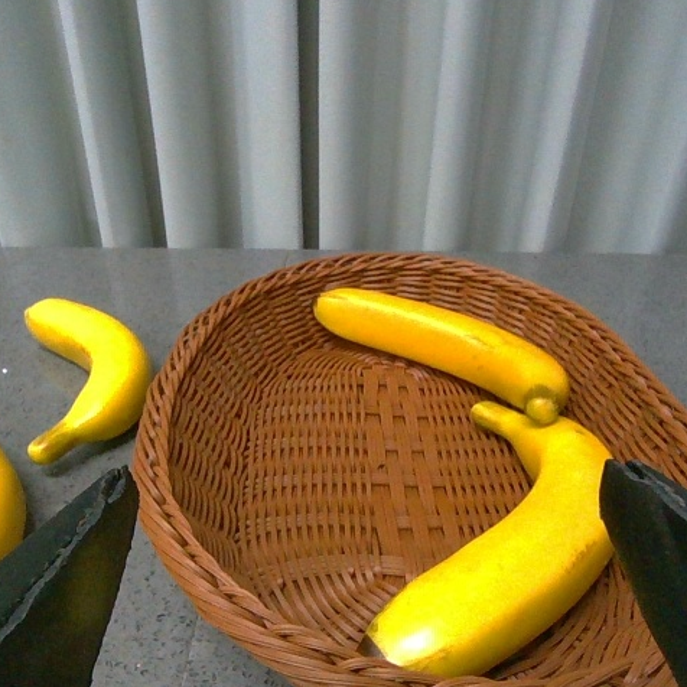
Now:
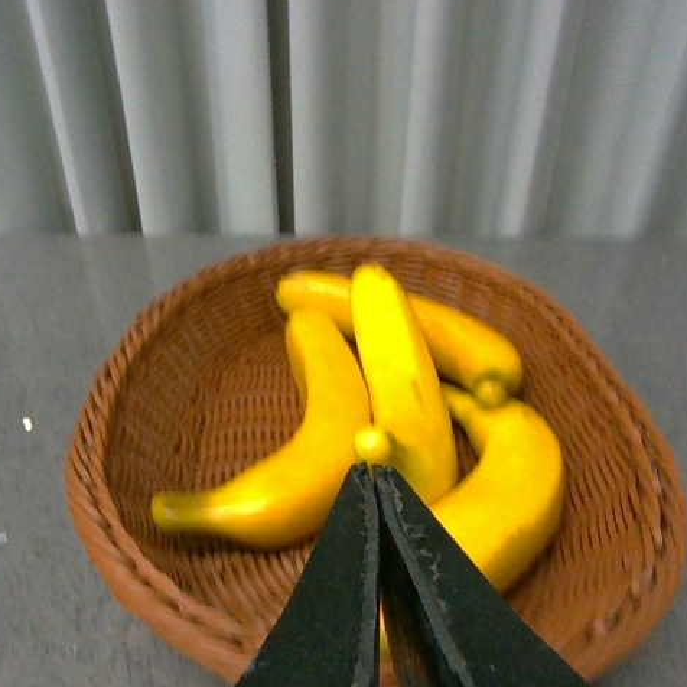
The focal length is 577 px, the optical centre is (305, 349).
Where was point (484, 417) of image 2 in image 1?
[535, 435]
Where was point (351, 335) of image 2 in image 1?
[392, 351]
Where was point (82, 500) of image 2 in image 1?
[155, 515]
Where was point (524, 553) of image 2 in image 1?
[592, 571]
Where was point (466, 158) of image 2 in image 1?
[490, 174]
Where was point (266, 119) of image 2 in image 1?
[294, 135]
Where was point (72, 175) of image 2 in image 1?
[100, 188]
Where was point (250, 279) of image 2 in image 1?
[289, 295]
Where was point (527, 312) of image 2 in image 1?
[568, 329]
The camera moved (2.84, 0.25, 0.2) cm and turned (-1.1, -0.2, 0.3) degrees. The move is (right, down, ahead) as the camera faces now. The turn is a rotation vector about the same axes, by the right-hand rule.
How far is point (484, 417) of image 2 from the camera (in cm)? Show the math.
In image 1: (535, 435)
Lens distortion: small
Without the rotation = (535, 435) rotated by (1.1, 0.2, -0.3) degrees = (537, 423)
Shift in x = 537 − 484 = 53 px
Pixels from centre = 537 − 305 = 232 px
Depth = (focal length × move right − pixels from centre × move ahead) ÷ shift = (577 × 2.84 − 232 × 0.2) ÷ 53 = (1638.68 − 46.4) ÷ 53 = 1592.28 ÷ 53 = 30.0 cm
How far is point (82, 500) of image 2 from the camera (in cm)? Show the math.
In image 1: (155, 515)
Lens distortion: small
Without the rotation = (155, 515) rotated by (1.1, 0.2, -0.3) degrees = (159, 504)
Shift in x = 159 − 82 = 77 px
Pixels from centre = 159 − 305 = -146 px
Depth = (focal length × move right − pixels from centre × move ahead) ÷ shift = (577 × 2.84 − (-146) × 0.2) ÷ 77 = (1638.68 − (-29.2)) ÷ 77 = 1667.88 ÷ 77 = 21.7 cm
